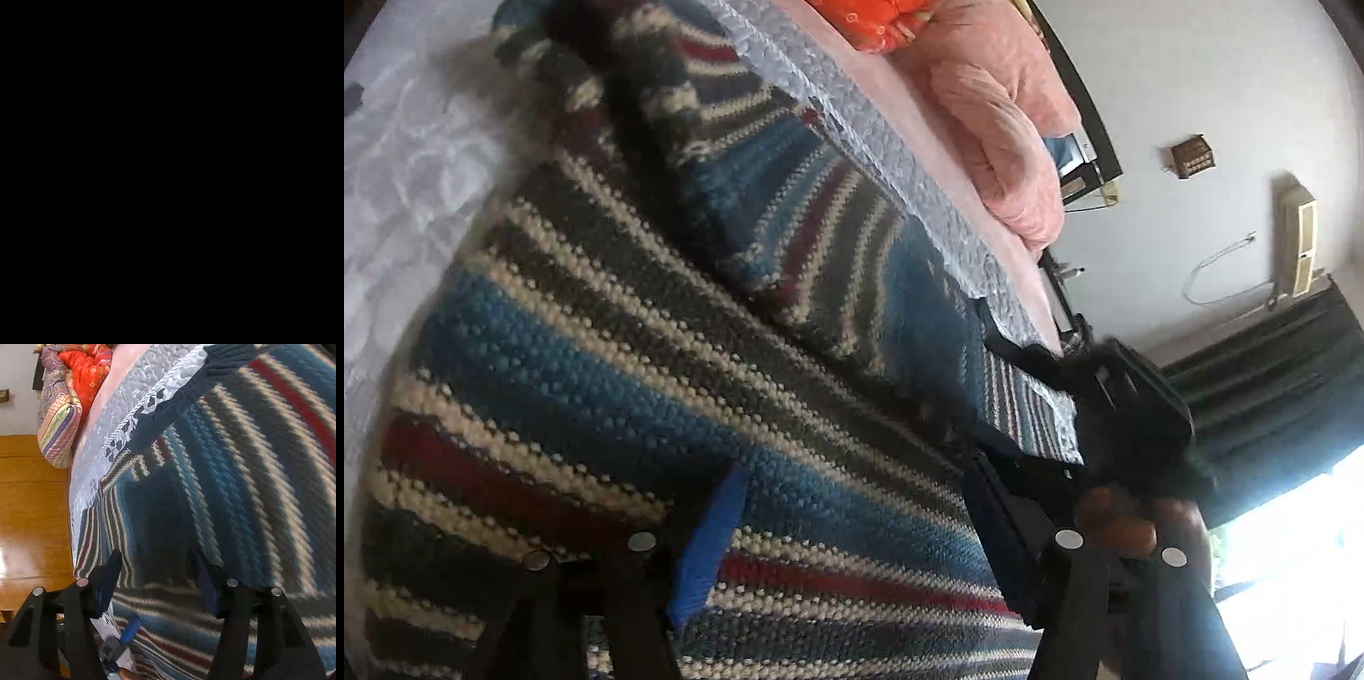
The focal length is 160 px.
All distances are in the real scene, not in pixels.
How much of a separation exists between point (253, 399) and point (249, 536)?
0.292ft

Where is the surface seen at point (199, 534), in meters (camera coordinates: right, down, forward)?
(0.024, 0.016, 0.117)

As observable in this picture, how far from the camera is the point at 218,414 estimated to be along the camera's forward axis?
0.09 metres

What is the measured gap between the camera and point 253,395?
72mm

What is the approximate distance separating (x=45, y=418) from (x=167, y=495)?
65.1 centimetres

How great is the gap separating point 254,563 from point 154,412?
18.2cm

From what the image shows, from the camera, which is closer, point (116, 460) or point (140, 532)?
point (140, 532)

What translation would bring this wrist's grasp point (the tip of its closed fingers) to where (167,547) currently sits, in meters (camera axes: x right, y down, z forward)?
(0.007, -0.005, 0.016)

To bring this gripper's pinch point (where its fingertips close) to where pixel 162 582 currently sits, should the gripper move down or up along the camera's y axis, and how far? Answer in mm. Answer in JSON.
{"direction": "down", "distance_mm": 35}

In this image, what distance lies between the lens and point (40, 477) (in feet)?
4.93

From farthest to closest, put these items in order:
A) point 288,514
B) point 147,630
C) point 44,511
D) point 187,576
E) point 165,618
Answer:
1. point 44,511
2. point 147,630
3. point 165,618
4. point 187,576
5. point 288,514

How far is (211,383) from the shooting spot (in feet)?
0.32

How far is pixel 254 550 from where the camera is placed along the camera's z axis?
0.09m

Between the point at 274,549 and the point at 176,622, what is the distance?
0.415ft

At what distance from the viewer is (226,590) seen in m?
0.07

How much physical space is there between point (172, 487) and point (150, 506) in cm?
3.7

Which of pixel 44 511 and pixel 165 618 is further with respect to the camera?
pixel 44 511

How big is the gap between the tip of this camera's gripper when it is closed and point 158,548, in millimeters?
25

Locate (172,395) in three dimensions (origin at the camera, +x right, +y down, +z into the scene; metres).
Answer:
(0.007, -0.132, 0.144)

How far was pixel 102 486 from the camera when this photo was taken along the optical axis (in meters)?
0.27

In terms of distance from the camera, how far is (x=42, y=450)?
1.877 feet

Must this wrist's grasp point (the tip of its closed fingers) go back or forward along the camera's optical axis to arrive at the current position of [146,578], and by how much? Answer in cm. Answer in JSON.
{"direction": "forward", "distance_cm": 4.6}

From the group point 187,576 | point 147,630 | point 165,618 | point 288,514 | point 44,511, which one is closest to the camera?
point 288,514

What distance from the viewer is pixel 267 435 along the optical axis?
7.0 centimetres

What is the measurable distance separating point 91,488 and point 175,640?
0.38 m

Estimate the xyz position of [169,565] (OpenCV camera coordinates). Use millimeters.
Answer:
(2, 50, 144)

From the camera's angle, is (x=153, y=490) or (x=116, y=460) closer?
(x=153, y=490)
